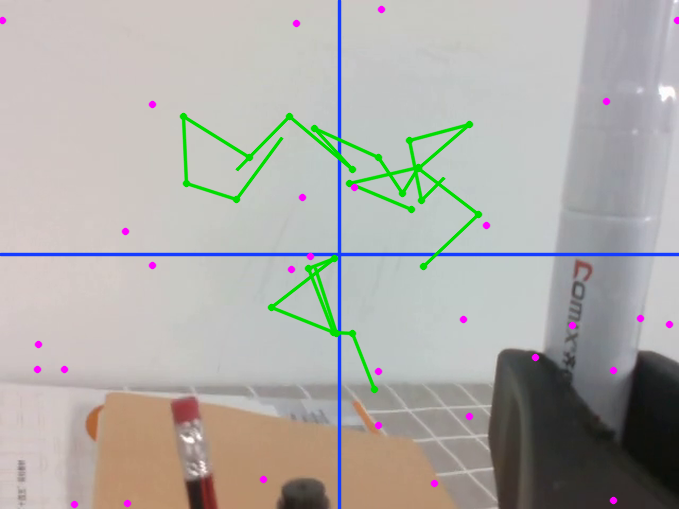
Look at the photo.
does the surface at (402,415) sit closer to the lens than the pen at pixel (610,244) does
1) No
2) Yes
1)

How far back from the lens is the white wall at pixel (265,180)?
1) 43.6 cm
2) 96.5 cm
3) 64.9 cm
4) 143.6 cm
1)

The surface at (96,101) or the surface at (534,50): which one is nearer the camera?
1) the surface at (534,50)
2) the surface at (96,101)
2)

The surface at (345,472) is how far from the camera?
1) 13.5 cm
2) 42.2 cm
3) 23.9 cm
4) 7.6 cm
2)

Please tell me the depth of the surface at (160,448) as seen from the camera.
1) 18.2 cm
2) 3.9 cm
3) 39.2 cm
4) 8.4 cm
3)

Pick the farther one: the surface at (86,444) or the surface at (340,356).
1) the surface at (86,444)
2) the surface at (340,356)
2)

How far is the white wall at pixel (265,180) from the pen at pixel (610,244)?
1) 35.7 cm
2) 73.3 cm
1)

